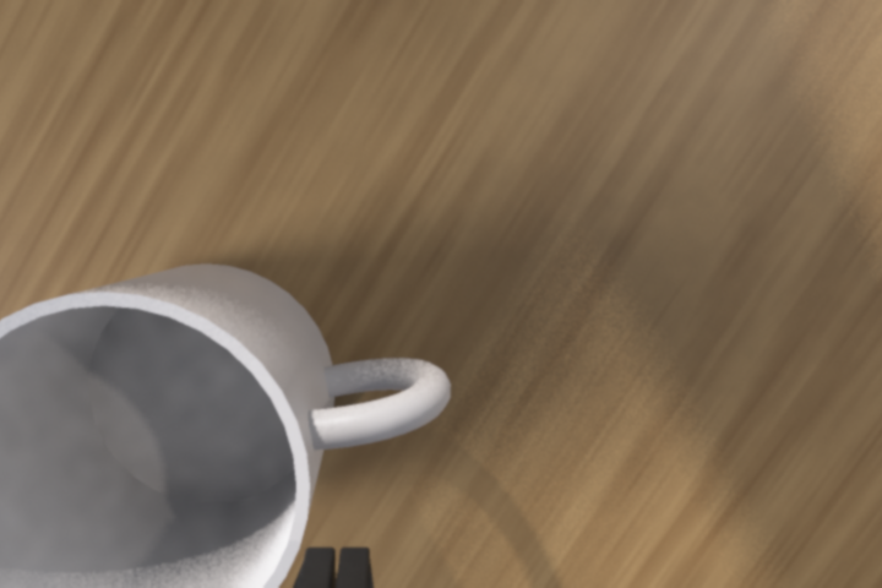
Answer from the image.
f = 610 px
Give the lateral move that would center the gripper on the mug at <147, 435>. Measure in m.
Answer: left: 0.073 metres
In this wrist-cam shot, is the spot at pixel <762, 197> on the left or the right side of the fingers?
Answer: right
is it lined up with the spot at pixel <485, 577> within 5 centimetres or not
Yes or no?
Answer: no
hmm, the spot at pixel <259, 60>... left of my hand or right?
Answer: left
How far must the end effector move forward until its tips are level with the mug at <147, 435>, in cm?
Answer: 8.6 centimetres
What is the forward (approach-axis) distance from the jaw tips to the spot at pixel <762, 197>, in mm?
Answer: 92 millimetres
